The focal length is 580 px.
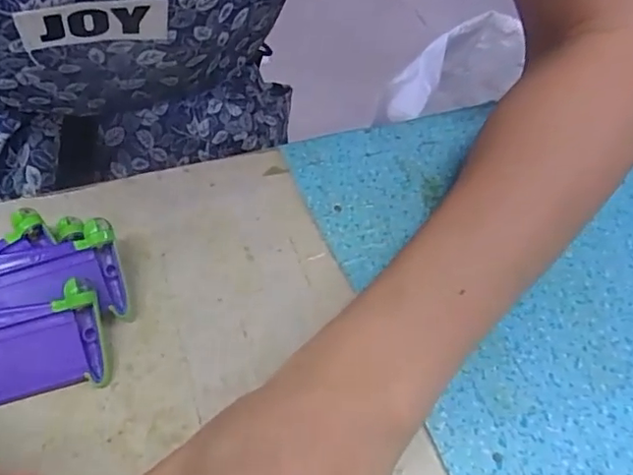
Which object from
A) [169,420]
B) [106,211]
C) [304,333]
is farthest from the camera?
[106,211]

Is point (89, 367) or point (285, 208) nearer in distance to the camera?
point (89, 367)

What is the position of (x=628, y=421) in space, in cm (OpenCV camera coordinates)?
(12.3, 7.3, 25.4)

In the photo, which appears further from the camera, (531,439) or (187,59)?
(187,59)

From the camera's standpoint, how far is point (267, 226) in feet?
0.955

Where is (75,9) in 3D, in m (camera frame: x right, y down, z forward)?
(-0.103, -0.098, 0.236)

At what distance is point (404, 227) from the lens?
0.974 feet

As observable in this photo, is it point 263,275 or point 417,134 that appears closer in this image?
point 263,275

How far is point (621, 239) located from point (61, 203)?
28.3 centimetres

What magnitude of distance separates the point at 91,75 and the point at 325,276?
0.160 metres

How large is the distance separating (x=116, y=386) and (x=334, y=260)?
11.5 cm

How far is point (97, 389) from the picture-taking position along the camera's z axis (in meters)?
0.232

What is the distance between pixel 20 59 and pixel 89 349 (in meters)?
0.142

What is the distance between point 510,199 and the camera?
24.5 cm

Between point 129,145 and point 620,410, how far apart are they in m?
0.314

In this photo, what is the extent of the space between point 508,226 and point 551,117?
0.179ft

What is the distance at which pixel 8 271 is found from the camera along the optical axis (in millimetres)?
235

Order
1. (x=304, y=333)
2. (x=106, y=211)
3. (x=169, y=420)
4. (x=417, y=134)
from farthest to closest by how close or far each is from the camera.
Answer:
(x=417, y=134) → (x=106, y=211) → (x=304, y=333) → (x=169, y=420)

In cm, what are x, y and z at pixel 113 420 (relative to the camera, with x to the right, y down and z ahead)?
(-8.1, 7.3, 22.6)

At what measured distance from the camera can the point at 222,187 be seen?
301 millimetres

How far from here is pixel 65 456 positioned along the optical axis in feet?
0.711

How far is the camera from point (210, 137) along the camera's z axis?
1.368 ft

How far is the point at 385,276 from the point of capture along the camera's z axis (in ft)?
0.785
